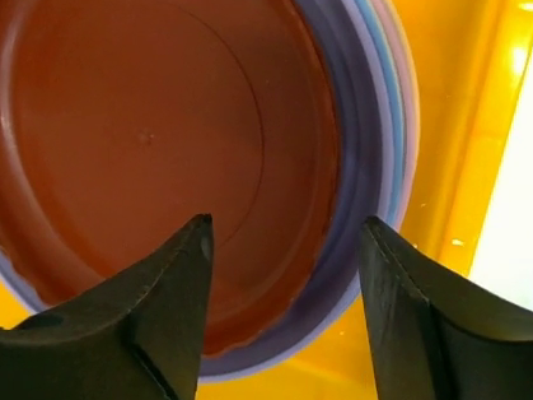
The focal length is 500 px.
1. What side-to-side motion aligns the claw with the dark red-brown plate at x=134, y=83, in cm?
Left: 6 cm.
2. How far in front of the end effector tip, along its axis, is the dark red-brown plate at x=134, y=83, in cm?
7 cm.
